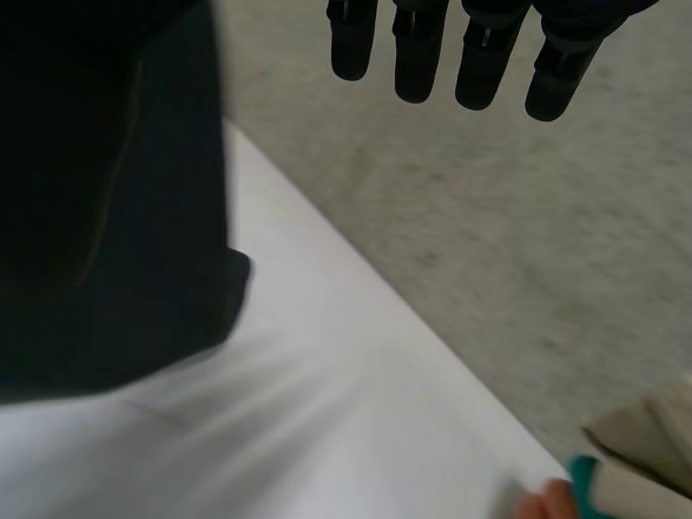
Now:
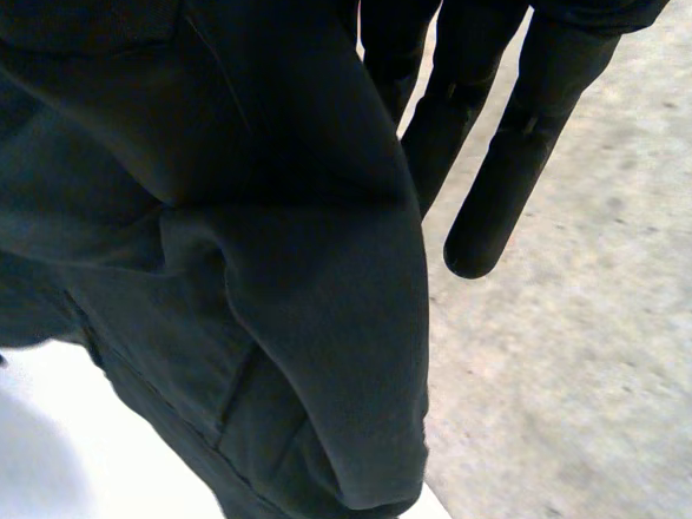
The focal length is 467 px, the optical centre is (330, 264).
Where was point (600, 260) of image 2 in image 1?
[591, 126]
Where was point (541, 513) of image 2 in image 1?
[540, 347]
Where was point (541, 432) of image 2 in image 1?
[539, 281]
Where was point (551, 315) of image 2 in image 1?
[547, 180]
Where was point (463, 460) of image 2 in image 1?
[472, 314]
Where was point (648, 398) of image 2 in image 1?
[630, 241]
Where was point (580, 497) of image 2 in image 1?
[572, 329]
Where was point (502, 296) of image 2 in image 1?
[503, 167]
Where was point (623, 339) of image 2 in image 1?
[609, 193]
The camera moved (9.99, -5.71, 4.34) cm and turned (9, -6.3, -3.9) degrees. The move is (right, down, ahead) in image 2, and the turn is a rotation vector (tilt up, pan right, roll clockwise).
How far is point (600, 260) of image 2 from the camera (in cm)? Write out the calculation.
Same point in image 1: (591, 126)
Lens distortion: small
Corrected for the turn = (591, 126) rotated by (-9, 6.3, 3.9) degrees = (660, 216)
Shift in x = 660 - 600 = 60 px
Pixels from centre = 660 - 330 = 330 px
Depth = (focal length * move right - pixels from centre * move ahead) / shift = (467 * 9.99 - 330 * 4.34) / 60 = (4665.33 - 1432.2) / 60 = 3233.13 / 60 = 53.9 cm
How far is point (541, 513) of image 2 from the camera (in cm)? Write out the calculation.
Same point in image 1: (540, 347)
Lens distortion: small
Corrected for the turn = (540, 347) rotated by (-9, 6.3, 3.9) degrees = (607, 451)
Shift in x = 607 - 541 = 66 px
Pixels from centre = 607 - 330 = 277 px
Depth = (focal length * move right - pixels from centre * move ahead) / shift = (467 * 9.99 - 277 * 4.34) / 66 = (4665.33 - 1202.18) / 66 = 3463.15 / 66 = 52.5 cm
